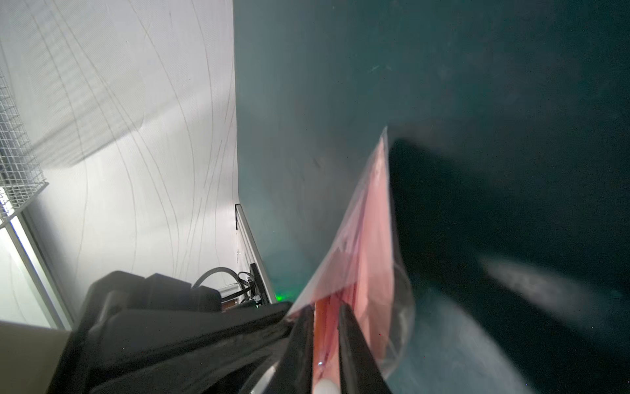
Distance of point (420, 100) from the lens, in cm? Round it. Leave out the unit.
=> 10
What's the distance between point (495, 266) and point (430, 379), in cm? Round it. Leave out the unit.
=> 7
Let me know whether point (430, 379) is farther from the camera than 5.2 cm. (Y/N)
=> Y.
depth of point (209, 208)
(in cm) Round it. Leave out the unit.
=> 62
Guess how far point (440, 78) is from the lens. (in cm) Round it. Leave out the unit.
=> 9
